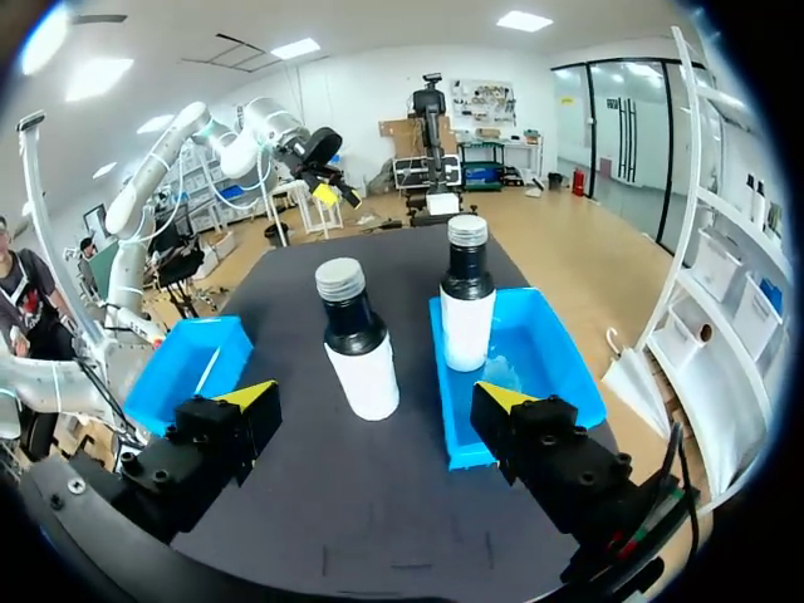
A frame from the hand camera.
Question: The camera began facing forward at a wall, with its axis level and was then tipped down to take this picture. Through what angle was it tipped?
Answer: approximately 37 deg

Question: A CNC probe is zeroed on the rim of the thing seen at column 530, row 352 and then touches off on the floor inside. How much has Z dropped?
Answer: approximately 6.8 cm

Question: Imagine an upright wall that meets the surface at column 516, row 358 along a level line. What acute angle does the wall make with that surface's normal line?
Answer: approximately 2 deg

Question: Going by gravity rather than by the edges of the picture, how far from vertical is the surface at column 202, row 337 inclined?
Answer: approximately 7 deg

